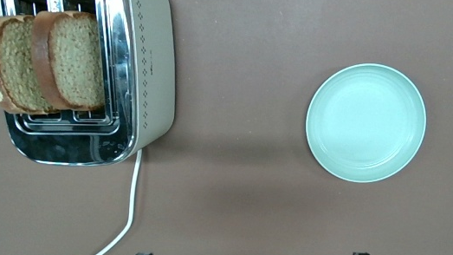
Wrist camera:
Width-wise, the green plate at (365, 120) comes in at 19.8 centimetres.
